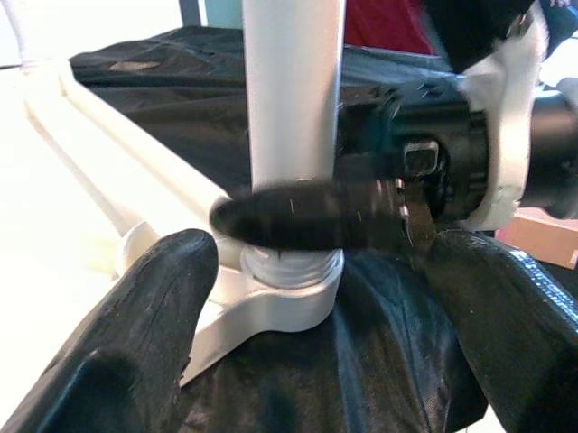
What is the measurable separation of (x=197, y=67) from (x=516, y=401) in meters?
0.55

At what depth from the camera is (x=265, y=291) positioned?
0.19 meters

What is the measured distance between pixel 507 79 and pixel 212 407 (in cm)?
17.5

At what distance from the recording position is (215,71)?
0.50 m

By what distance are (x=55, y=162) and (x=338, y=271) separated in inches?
10.03

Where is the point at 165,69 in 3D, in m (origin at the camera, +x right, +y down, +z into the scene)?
(-0.184, -0.210, 0.516)

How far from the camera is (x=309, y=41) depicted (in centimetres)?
12.4

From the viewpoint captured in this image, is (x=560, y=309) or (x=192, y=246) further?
(x=192, y=246)

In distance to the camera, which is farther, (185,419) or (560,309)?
(185,419)

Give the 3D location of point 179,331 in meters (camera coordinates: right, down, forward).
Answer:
(-0.024, 0.024, 0.075)

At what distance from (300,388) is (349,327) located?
0.04 meters

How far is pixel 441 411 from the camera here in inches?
6.78

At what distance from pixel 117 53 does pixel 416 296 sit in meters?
0.60

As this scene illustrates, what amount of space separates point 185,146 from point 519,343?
0.33 meters

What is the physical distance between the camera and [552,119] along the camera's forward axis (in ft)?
0.43

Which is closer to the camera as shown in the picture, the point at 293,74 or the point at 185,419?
the point at 293,74

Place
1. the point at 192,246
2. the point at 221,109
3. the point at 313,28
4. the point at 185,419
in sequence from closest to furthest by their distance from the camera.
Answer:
the point at 192,246 → the point at 313,28 → the point at 185,419 → the point at 221,109

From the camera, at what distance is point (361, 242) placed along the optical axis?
136 mm

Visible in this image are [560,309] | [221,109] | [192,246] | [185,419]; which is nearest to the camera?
[560,309]

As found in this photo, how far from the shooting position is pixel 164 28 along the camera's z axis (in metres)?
0.76

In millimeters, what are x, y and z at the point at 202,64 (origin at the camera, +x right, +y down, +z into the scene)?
(-136, -224, 534)

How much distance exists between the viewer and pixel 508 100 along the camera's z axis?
11.9cm

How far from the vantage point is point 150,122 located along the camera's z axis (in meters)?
0.39
